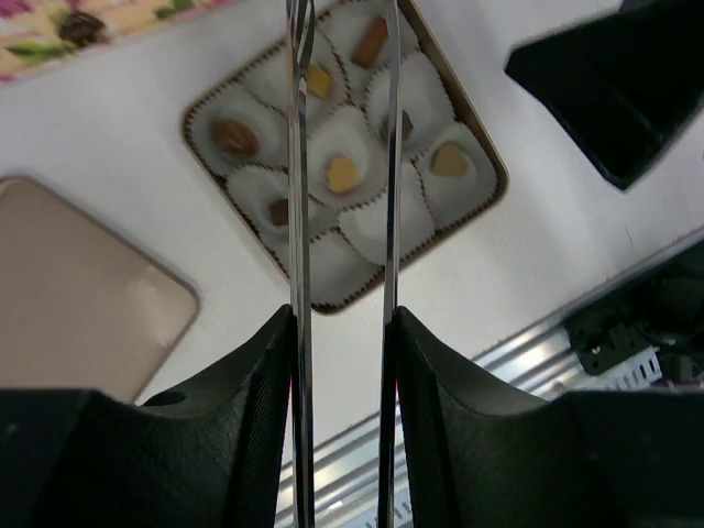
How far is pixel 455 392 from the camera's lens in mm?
78

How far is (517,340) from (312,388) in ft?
0.667

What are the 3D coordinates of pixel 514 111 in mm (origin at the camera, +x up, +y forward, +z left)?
(133, 369, -139)

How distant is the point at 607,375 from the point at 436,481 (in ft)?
1.469

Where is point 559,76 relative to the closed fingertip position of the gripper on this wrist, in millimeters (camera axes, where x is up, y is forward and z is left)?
(95, 23, -86)

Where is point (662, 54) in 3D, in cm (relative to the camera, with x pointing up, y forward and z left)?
(7.0, 14.0, -10.2)

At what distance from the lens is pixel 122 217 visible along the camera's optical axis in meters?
0.351

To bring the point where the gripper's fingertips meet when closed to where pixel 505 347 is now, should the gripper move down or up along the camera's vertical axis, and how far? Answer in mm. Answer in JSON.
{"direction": "down", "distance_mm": 60}

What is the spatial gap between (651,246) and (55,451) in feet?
1.625

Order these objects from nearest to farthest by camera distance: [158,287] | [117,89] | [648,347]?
[117,89]
[158,287]
[648,347]

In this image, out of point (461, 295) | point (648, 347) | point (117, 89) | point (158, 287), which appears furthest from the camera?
point (648, 347)

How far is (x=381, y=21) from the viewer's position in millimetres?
319

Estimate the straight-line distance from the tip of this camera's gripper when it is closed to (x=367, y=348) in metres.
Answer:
0.260

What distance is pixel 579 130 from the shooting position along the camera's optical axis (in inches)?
6.82

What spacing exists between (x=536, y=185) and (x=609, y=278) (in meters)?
0.125

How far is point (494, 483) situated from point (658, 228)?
1.492ft

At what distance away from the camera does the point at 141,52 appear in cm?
32.5

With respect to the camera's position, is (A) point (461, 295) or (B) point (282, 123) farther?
(A) point (461, 295)

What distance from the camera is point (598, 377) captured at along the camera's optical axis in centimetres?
44.0

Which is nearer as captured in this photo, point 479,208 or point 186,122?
point 186,122

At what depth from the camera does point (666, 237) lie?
41.4 centimetres

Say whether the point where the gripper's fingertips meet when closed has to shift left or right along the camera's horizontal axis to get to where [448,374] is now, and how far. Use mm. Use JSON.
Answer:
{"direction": "right", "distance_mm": 23}

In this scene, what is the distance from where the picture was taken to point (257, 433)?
0.271 ft

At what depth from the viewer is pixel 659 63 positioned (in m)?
0.142

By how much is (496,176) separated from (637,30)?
0.640 feet

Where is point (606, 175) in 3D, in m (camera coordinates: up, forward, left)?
(0.036, 0.169, -0.100)

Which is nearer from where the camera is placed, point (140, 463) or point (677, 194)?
point (140, 463)
